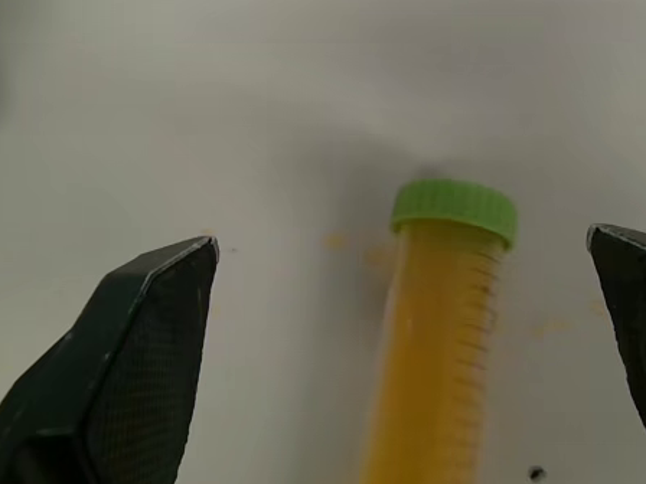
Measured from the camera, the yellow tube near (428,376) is 137 millimeters away.
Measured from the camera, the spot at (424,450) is 134 millimeters away.
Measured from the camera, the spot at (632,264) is 85 millimeters away.
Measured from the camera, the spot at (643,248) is 82 millimeters away.
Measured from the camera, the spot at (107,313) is 69 millimeters away.
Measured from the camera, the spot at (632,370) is 85 millimeters away.
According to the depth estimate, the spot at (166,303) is 77 millimeters from the camera.
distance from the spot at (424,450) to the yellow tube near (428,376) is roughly 16 millimeters
